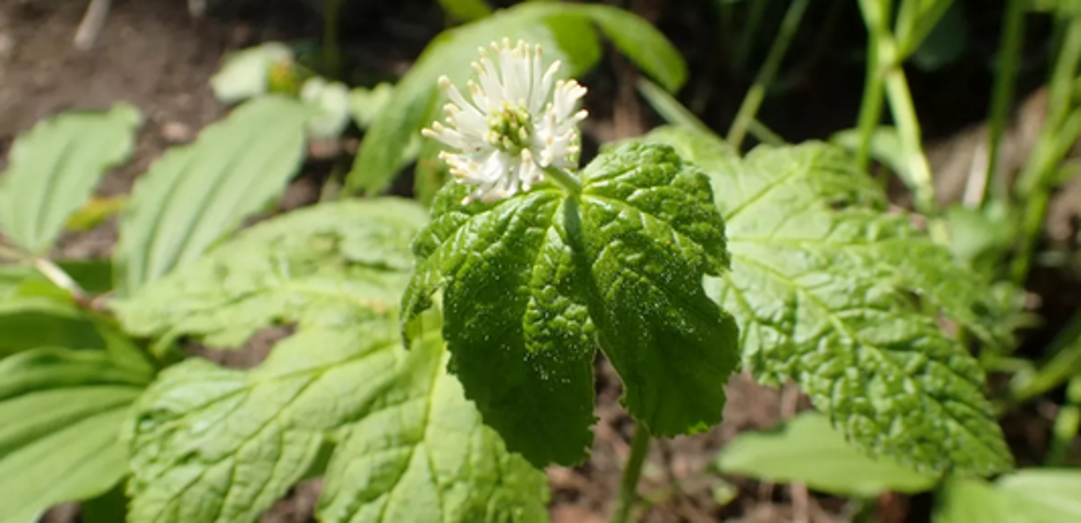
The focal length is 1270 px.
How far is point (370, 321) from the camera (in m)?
0.155
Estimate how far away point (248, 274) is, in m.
0.169
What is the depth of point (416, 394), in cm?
14.6
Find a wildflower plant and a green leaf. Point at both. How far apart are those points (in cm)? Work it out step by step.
Wildflower plant: at (568, 268), depth ≈ 11.7 cm
Green leaf: at (854, 307), depth ≈ 13.6 cm
Offset in the image plane ≈ 3.1 cm
Depth offset = 13.6 - 11.7 = 1.9 cm
Distance = sqrt(offset in the image plane^2 + depth offset^2) = sqrt(3.1^2 + 1.9^2) = 3.6 cm
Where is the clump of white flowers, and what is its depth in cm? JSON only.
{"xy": [510, 122], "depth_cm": 11.9}
